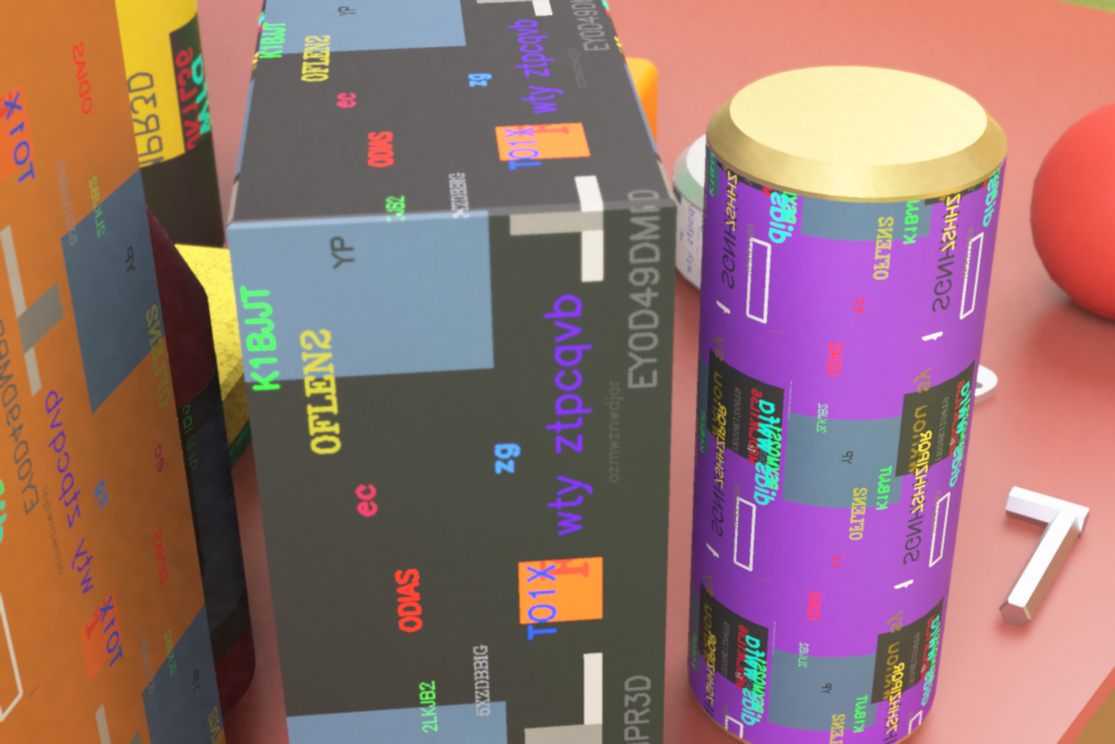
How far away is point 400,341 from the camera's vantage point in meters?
0.233

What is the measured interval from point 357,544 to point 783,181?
9.7 cm

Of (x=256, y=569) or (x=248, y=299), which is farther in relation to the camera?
(x=256, y=569)

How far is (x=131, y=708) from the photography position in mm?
284

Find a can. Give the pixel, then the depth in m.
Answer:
(835,397), 0.307 m

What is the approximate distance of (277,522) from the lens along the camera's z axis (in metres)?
0.246

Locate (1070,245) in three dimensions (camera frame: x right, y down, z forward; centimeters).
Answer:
(14.5, -3.6, 48.8)

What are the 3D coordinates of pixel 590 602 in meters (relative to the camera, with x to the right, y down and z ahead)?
(0.005, 0.034, 0.259)

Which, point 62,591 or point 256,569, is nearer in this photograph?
point 62,591

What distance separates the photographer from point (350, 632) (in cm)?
25.7

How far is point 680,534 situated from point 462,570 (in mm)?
177

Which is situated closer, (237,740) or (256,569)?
(237,740)

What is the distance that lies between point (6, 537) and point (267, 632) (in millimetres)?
160

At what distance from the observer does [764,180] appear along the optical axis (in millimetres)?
293

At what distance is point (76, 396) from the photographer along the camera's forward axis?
0.831 ft

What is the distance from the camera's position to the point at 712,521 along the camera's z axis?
1.109ft

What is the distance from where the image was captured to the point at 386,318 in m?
0.231

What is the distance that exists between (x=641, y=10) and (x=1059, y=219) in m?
0.304
